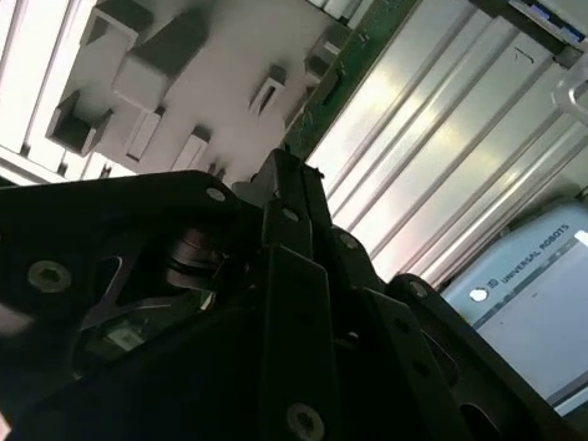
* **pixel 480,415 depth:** 105 mm
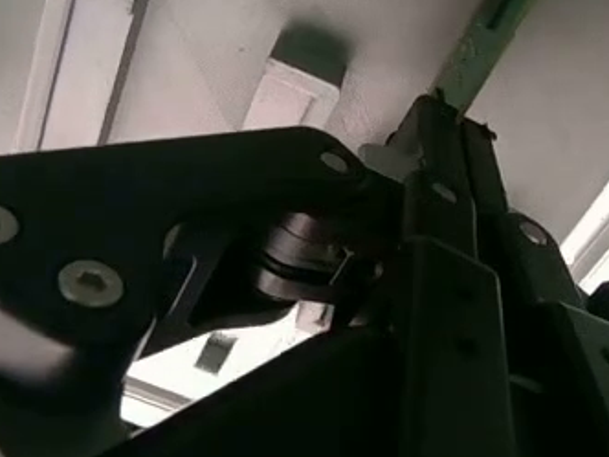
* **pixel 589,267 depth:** 202 mm
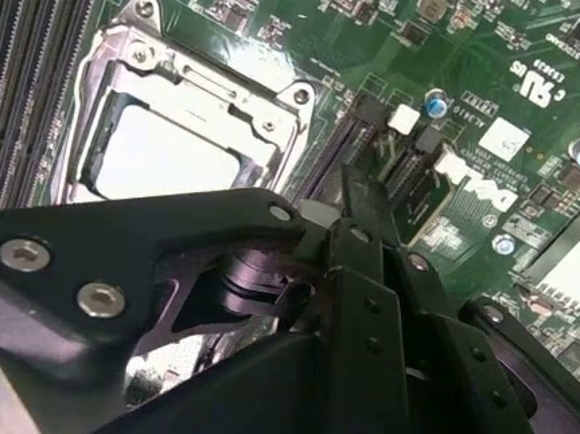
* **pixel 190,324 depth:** 106 mm
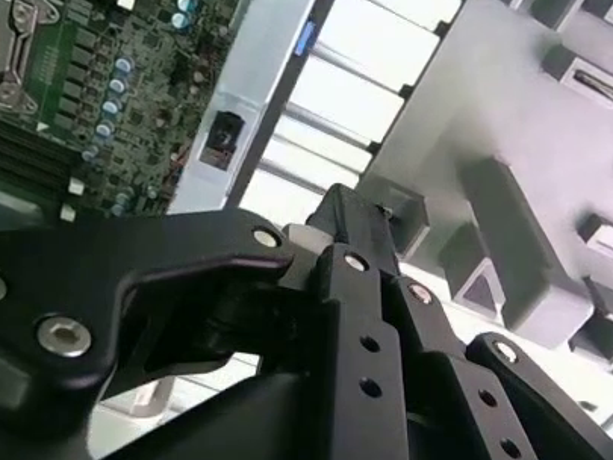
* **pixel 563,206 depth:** 380 mm
